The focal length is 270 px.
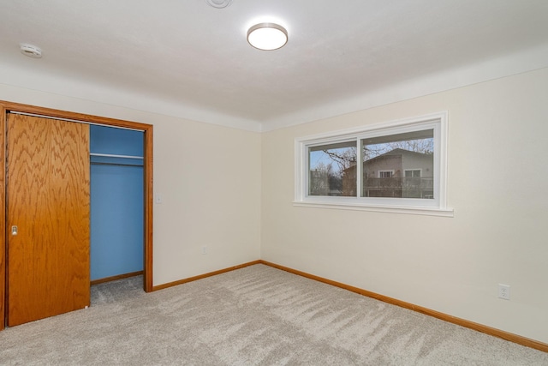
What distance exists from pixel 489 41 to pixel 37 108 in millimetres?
3940

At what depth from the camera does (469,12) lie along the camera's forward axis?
173 centimetres

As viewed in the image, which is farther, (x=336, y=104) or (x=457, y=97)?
(x=336, y=104)

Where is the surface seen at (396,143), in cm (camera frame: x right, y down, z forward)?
(142, -45, 315)

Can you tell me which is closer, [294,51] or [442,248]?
[294,51]

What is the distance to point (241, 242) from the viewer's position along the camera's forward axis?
4.41 m

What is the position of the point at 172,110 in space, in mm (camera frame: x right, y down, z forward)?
(-1338, -960, 3604)

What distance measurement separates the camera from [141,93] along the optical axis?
10.5 ft

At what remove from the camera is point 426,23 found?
185 cm

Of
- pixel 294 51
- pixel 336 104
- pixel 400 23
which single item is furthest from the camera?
pixel 336 104

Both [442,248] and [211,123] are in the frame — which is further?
[211,123]

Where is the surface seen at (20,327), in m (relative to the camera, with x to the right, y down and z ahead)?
(-2.32, 1.32, 2.51)

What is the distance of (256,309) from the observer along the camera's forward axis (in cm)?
286

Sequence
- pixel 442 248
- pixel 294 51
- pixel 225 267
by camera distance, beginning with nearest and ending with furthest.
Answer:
pixel 294 51 → pixel 442 248 → pixel 225 267

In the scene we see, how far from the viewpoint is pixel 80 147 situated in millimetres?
2885

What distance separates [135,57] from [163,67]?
26 cm

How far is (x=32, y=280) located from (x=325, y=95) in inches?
142

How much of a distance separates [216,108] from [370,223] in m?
2.54

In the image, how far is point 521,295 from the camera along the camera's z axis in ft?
7.43

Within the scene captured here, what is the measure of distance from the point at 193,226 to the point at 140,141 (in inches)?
58.9

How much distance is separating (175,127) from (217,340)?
2597mm

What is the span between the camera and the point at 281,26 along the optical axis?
1872 millimetres

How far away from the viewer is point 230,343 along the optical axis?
2.26m
